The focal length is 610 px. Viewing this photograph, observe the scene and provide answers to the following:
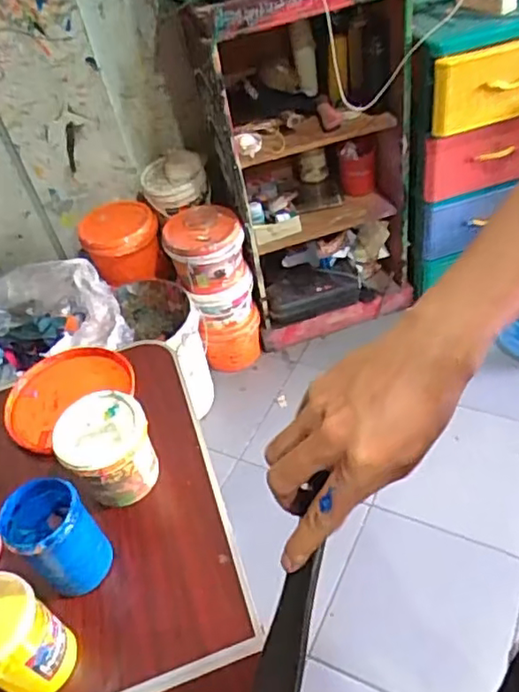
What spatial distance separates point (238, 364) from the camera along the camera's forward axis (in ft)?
6.518

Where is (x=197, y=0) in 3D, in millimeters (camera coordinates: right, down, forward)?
(-129, -721, 1281)

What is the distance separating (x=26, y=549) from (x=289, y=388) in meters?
1.221

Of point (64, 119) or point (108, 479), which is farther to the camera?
point (64, 119)

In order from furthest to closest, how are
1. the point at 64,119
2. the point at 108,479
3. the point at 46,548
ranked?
the point at 64,119 > the point at 108,479 > the point at 46,548

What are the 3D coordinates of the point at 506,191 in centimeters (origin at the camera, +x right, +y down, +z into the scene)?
(75.1, -47.0, 184.0)

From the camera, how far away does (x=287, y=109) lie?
5.359ft

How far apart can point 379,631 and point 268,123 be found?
1.291m

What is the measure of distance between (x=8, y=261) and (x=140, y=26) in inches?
33.55

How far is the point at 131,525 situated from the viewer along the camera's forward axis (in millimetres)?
898

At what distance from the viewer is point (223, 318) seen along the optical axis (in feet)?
6.052

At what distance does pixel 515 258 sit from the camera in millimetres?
404

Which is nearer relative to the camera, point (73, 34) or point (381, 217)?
point (73, 34)

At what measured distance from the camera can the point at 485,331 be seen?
386 millimetres

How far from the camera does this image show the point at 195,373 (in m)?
1.789

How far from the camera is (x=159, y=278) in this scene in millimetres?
1879

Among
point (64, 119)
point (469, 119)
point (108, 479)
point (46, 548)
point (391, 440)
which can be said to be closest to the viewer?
point (391, 440)

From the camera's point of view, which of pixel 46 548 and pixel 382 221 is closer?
pixel 46 548

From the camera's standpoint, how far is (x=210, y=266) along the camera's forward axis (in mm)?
1704

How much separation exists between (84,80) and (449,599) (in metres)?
1.595

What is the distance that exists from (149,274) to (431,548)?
109.8 cm

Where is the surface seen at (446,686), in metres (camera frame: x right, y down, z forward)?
(0.404, 0.736, 1.326)

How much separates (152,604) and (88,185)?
53.86 inches
